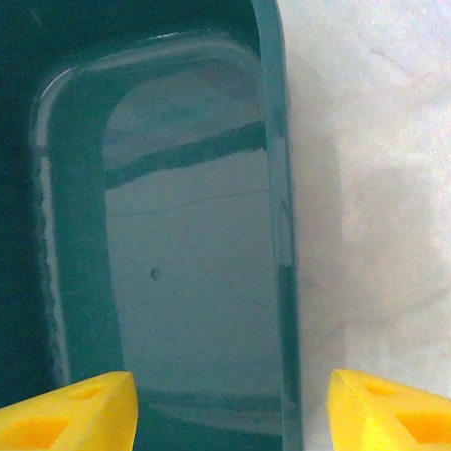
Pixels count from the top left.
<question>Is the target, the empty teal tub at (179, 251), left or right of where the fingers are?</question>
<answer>Left.</answer>
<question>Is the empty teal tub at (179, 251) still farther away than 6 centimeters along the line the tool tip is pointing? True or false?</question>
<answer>True.</answer>
